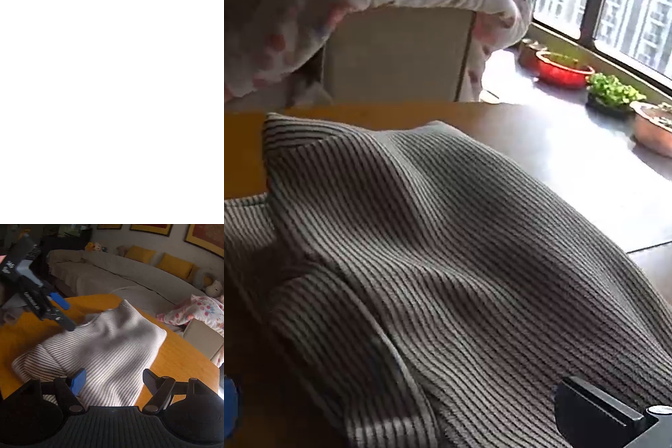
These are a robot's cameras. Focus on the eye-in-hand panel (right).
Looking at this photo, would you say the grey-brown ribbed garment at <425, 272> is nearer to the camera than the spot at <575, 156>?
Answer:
Yes
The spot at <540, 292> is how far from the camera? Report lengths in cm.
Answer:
Approximately 21.0 cm
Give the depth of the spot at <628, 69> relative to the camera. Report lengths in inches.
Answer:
Approximately 103.8 in
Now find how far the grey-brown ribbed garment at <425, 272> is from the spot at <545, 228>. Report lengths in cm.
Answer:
Approximately 6.7 cm
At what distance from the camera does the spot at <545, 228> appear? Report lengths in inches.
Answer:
Approximately 9.3 in
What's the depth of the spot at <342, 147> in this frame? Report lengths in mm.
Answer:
Approximately 240 mm
